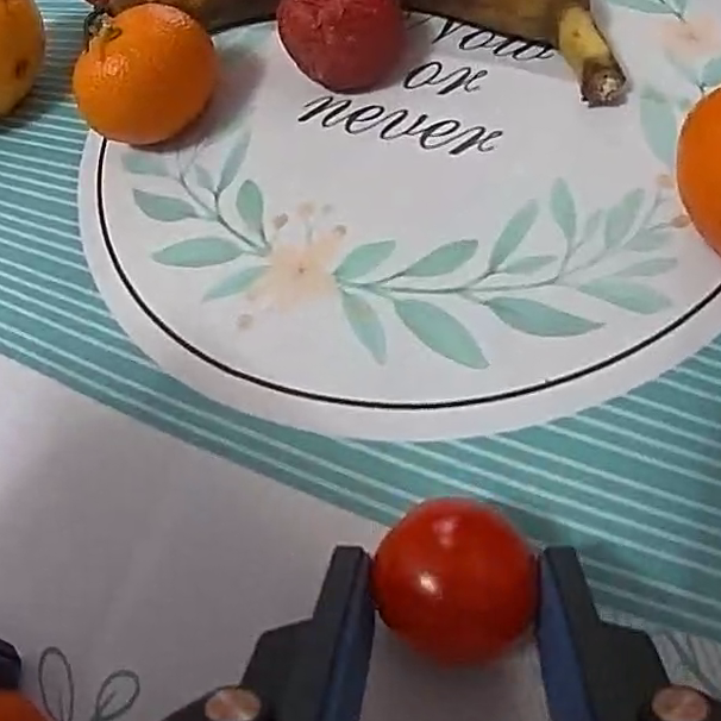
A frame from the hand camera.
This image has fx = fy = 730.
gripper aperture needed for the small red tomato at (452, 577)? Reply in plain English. The breadth of the small red tomato at (452, 577) is about 2.7 centimetres.
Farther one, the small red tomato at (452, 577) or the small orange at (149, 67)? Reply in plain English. Comparing how far the small red tomato at (452, 577) and the small orange at (149, 67) are from the camera, the farther is the small orange.
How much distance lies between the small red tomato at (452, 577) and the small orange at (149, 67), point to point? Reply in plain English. The actual distance between the small red tomato at (452, 577) and the small orange at (149, 67) is close to 14.3 centimetres.
